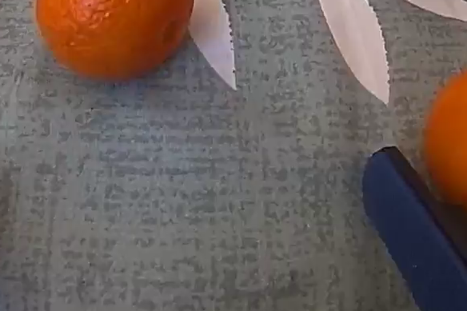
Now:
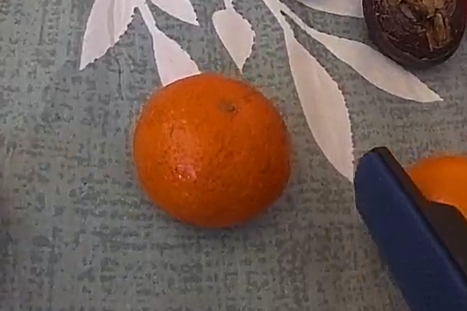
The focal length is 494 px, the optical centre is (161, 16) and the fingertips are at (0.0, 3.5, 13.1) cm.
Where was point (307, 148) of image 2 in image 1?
[335, 68]
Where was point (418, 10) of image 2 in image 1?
out of view
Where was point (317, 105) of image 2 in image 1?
[345, 23]
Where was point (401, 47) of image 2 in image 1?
out of view
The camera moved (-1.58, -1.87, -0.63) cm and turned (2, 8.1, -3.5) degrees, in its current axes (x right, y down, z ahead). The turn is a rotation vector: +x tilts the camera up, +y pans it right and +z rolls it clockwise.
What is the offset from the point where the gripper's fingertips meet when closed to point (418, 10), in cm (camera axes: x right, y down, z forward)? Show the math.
In image 1: out of view, so can't triangulate
Depth by eye: about 15.0 cm
Right of the camera: about 8.6 cm
Down from the camera: about -0.2 cm
Offset = (right, down, depth) - fingertips = (8.6, -0.2, 15.0) - (0.0, 3.5, 13.1) = (8.6, -3.7, 1.9) cm
Between the fingers? no
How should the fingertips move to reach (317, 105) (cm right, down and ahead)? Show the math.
In image 1: (345, 23)
Lens distortion: small
Corrected for the turn = (345, 23) rotated by (-2, -8.1, 3.5) degrees = (268, 48)
Parallax in y = 48 - 105 = -57 px
Pixels from centre = 48 - 16 = 32 px
Depth = (focal length * move down - pixels from centre * move ahead) / parallax = (494 * (-1.87) - 32 * (-0.63)) / (-57) = (-923.78 - (-20.16)) / (-57) = -903.62 / (-57) = 15.9 cm
Right of the camera: about 5.2 cm
Down from the camera: about 3.0 cm
Offset = (right, down, depth) - fingertips = (5.2, 3.0, 15.9) - (0.0, 3.5, 13.1) = (5.2, -0.5, 2.8) cm
Between the fingers? no
